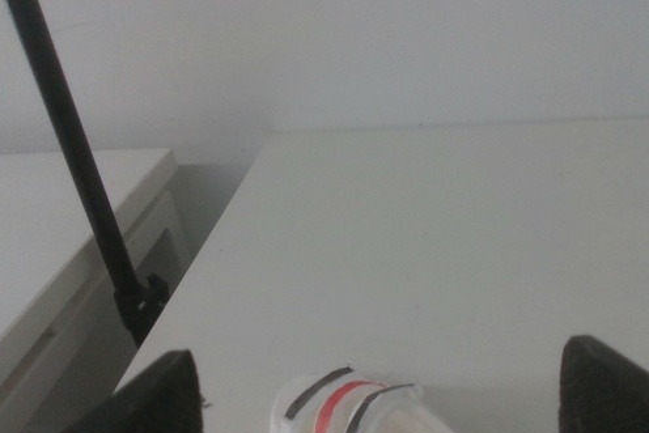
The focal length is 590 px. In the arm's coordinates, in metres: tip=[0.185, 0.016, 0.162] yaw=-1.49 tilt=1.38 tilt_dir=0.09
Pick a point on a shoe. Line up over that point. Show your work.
Shoe: pixel (365, 428)
Going straight down, the gripper lands: below the image
Offset right in the image ≈ -0.011 m
Offset up in the image ≈ 0.082 m
Image right, in the arm's axes = (cos(yaw), sin(yaw)) = (cos(-1.49), sin(-1.49)) = (0.081, -0.997)
Image up, in the arm's axes = (-sin(yaw), cos(yaw)) = (0.997, 0.081)
Move = offset right × image right + offset up × image up = -0.011 × (0.081, -0.997) + 0.082 × (0.997, 0.081) = (0.081, 0.018) m
Target = tip + move = (0.185, 0.016) + (0.081, 0.018) = (0.266, 0.034) m
Distance to move = √(0.081² + 0.018²) = 0.083 m
Lined up before the move (within 0.02 m)? 0.083 ≥ 0.02, so no
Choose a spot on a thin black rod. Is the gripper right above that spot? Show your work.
Thin black rod: pixel (79, 170)
Going straight down, the gripper lands: below the image
Offset right in the image ≈ -0.216 m
Offset up in the image ≈ 0.304 m
Image right, in the arm's axes = (cos(yaw), sin(yaw)) = (cos(-1.49), sin(-1.49)) = (0.081, -0.997)
Image up, in the arm's axes = (-sin(yaw), cos(yaw)) = (0.997, 0.081)
Move = offset right × image right + offset up × image up = -0.216 × (0.081, -0.997) + 0.304 × (0.997, 0.081) = (0.286, 0.240) m
Target = tip + move = (0.185, 0.016) + (0.286, 0.240) = (0.471, 0.256) m
Distance to move = √(0.286² + 0.240²) = 0.373 m
Lined up (within 0.02 m)? 0.373 ≥ 0.02, so no
